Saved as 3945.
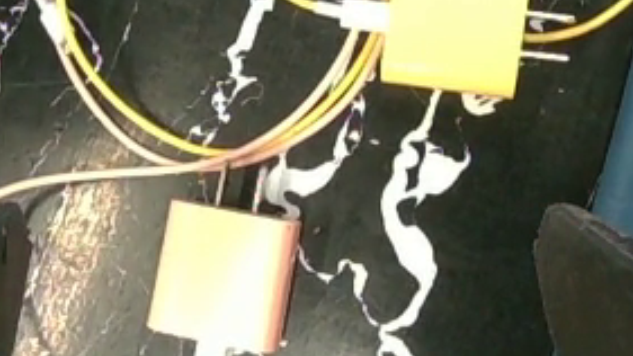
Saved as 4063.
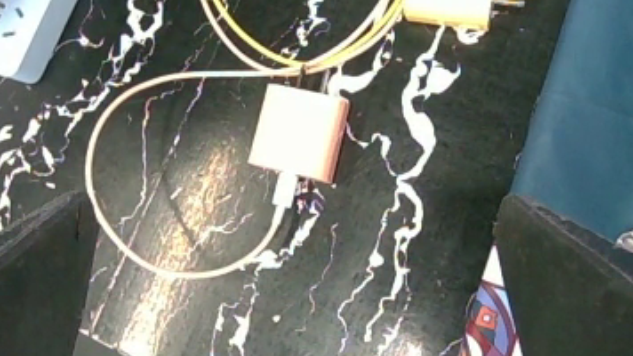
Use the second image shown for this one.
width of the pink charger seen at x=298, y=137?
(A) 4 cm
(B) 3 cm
A
